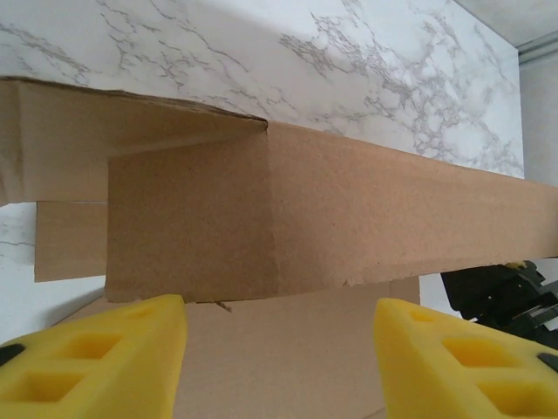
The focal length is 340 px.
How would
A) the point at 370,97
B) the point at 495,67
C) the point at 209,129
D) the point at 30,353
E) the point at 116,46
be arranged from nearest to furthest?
1. the point at 30,353
2. the point at 209,129
3. the point at 116,46
4. the point at 370,97
5. the point at 495,67

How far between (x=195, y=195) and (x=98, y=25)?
0.19m

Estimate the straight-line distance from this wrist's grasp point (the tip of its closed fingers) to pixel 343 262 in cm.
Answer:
2.6

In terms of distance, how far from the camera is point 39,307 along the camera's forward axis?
0.633 ft

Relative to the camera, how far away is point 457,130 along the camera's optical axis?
484 millimetres

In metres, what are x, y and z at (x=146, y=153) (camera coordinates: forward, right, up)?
(0.106, -0.041, 0.017)

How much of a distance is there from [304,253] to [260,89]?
0.22 metres

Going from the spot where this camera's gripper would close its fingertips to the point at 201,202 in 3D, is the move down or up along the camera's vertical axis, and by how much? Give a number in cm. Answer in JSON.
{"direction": "up", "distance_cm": 3.1}

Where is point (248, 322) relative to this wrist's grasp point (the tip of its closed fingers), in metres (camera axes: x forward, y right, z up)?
(0.174, -0.024, -0.061)

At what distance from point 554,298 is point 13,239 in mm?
369

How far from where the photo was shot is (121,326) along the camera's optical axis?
0.07m

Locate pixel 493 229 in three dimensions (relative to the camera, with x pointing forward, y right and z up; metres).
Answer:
(0.173, 0.110, -0.011)

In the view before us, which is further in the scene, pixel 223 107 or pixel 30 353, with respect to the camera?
pixel 223 107

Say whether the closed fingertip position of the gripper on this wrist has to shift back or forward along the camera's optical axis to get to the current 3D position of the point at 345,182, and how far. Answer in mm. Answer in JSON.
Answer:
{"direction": "forward", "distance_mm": 17}

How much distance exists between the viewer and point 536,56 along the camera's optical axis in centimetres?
66.0

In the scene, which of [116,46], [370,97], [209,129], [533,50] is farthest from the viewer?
[533,50]

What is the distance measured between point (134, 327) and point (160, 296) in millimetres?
18

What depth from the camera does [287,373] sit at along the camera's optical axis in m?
0.29

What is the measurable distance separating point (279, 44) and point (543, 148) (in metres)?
0.61

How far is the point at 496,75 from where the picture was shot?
57.5 centimetres

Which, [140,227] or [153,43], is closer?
[140,227]

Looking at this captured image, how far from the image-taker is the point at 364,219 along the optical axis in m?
0.12

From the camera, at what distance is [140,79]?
233 mm

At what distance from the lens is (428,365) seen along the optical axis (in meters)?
0.06

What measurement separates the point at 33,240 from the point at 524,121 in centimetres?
80.9

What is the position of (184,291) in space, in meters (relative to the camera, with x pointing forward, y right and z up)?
(0.098, -0.027, -0.024)
